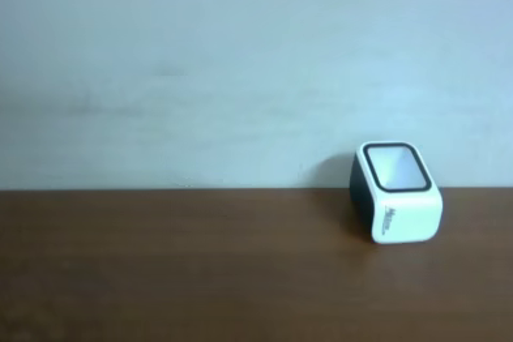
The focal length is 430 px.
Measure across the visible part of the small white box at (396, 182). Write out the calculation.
True size: about 13.6 cm
Opposite edges: (396, 142), (396, 242)
Apparent size = 242 - 142 = 100 px
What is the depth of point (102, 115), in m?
0.566
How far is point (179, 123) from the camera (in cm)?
57.8
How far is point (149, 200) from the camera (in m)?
0.607
